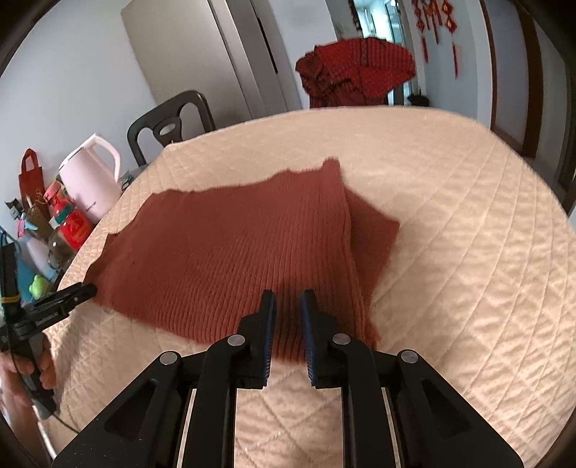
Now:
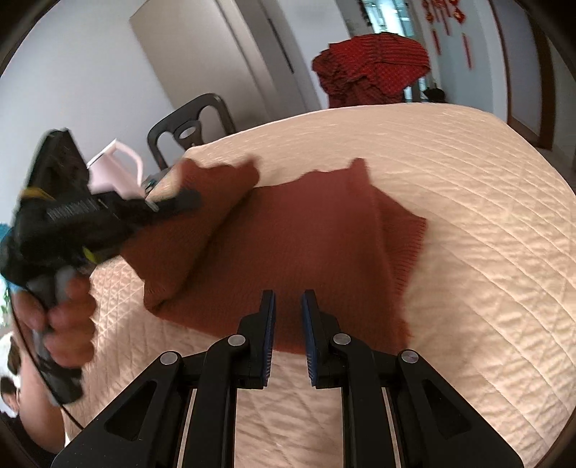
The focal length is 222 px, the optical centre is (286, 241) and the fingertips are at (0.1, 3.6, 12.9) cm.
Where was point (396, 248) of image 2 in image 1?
[368, 249]
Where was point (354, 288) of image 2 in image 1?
[322, 289]
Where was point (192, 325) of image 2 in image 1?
[160, 326]
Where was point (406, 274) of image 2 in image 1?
[378, 276]
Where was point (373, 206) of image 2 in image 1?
[346, 206]
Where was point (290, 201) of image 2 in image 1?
[261, 200]
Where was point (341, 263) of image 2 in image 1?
[309, 264]
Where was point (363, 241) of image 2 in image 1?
[335, 241]
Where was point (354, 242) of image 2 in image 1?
[324, 242]
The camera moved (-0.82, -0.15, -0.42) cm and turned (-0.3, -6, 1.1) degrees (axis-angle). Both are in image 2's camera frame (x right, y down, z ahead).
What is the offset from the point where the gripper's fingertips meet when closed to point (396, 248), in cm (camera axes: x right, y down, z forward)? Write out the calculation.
In image 1: (368, 249)
Lens distortion: small
Corrected for the turn = (368, 249) rotated by (0.3, 6, -1.1) degrees = (396, 246)
Shift in y = 246 − 248 = -2 px, too small to triangulate
Depth ≈ 14.3 cm
Right of the camera ≈ 7.8 cm
Down from the camera ≈ 0.5 cm
Offset = (right, down, depth) − fingertips = (7.8, 0.5, 14.3) − (0.1, 3.6, 12.9) = (7.7, -3.1, 1.4) cm
Would closing now pinch that exact spot? no
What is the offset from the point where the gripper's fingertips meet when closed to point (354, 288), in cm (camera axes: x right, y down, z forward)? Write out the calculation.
In image 1: (322, 289)
Lens distortion: small
Corrected for the turn = (322, 289) rotated by (0.3, 6, -1.1) degrees = (347, 288)
Shift in x = 347 − 354 = -7 px, too small to triangulate
Depth ≈ 13.4 cm
Right of the camera ≈ 4.4 cm
Down from the camera ≈ 3.0 cm
Offset = (right, down, depth) − fingertips = (4.4, 3.0, 13.4) − (0.1, 3.6, 12.9) = (4.3, -0.6, 0.5) cm
Would closing now pinch that exact spot? maybe
